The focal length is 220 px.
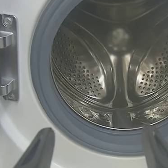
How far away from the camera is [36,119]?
402 millimetres

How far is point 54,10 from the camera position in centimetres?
32.1

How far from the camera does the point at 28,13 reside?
1.072ft

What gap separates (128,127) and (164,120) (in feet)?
0.229

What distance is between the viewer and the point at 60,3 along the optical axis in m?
0.316

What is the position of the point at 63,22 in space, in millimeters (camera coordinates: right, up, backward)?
(-31, 89, -337)

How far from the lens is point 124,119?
0.430 meters

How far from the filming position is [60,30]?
0.347 m

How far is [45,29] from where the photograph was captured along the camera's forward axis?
13.04 inches

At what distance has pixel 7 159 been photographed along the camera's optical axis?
417 mm

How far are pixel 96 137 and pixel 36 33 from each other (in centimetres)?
21.9

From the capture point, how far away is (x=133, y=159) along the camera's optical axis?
43.6 cm

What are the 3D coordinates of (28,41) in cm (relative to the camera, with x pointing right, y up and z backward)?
(-8.2, 6.2, -34.3)

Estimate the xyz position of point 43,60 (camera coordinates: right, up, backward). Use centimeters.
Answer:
(-6.3, 3.5, -35.1)
